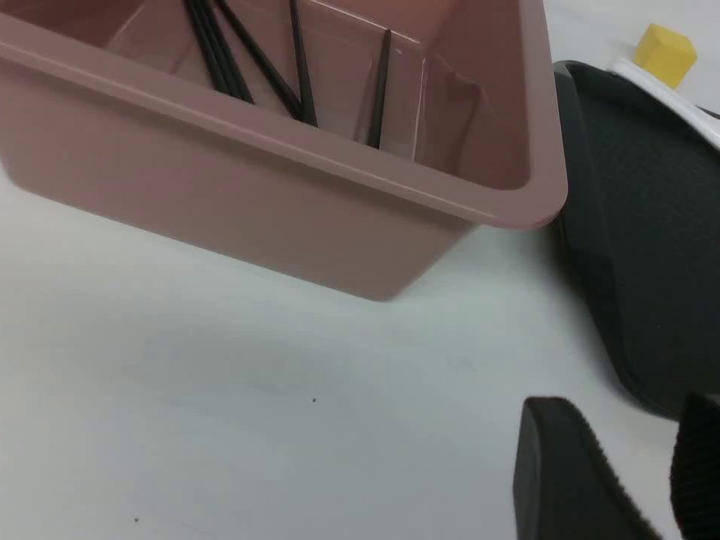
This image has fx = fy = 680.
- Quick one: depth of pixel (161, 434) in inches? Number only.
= 8.9
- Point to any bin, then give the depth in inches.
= (257, 172), 8.9 in
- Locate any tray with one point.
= (707, 262)
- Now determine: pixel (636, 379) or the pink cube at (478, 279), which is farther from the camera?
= No pink cube visible
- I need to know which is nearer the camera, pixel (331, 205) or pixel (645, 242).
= pixel (331, 205)
